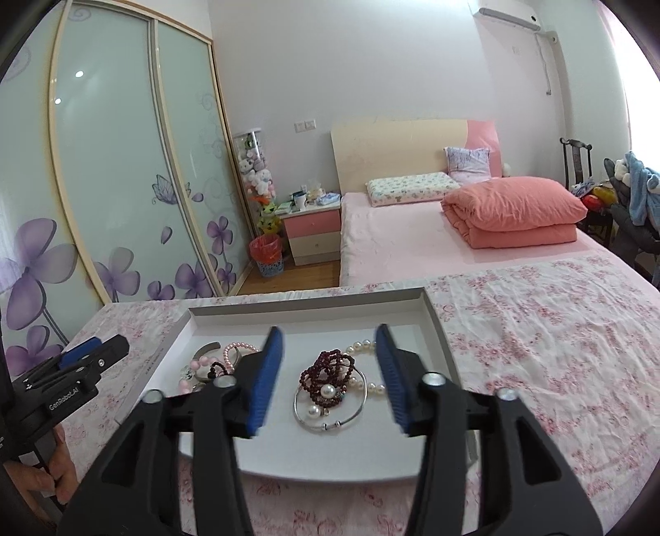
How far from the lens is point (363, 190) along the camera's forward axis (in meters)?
2.03

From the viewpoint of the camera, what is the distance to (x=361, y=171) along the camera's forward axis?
6.447 feet

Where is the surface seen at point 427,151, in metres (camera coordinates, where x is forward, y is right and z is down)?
(1.833, 0.807, -0.955)

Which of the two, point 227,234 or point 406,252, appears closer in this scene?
point 406,252

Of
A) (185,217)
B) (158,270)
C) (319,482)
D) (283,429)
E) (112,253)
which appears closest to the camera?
(319,482)

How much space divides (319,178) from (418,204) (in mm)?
921

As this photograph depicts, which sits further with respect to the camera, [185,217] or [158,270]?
[185,217]

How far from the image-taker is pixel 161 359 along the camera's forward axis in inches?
10.03

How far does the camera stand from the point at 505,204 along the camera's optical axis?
86.8 centimetres

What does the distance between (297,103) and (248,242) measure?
51.39 inches

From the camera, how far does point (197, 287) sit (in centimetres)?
146.2

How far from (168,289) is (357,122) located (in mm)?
1844

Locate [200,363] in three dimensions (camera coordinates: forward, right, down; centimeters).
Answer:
(25.4, -15.0, 11.2)

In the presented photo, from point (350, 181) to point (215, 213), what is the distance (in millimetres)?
1097

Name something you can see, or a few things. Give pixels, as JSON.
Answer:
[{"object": "dark red bead string", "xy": [330, 373]}, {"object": "pearl strand", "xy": [363, 346]}, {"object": "floral cloth", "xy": [557, 351]}]

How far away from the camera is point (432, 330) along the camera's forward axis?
245 mm

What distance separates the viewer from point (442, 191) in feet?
5.12

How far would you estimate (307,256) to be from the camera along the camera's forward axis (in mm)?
2054
